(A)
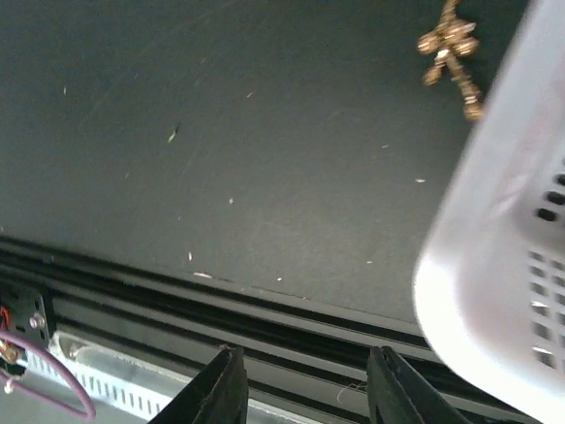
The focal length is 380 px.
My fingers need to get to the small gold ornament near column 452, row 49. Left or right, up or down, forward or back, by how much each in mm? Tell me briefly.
Travel 75 mm to the right, 73 mm up and 147 mm forward.
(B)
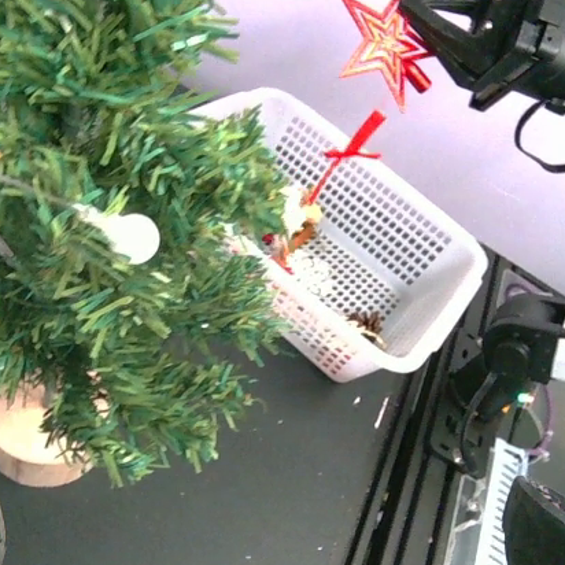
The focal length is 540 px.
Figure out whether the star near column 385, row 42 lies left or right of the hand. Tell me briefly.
Looks like right.
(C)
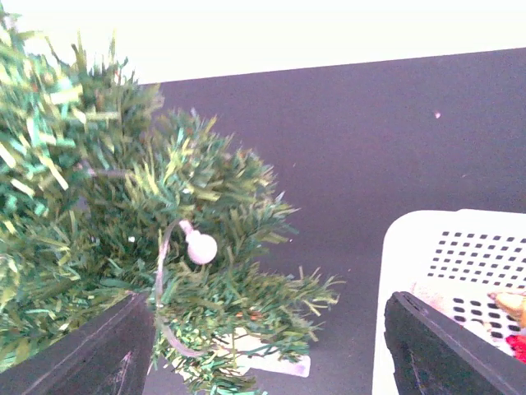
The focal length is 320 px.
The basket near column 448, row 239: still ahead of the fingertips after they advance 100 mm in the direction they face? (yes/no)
Yes.
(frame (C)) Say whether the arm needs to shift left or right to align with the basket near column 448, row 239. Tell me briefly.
For the basket near column 448, row 239, it's right.
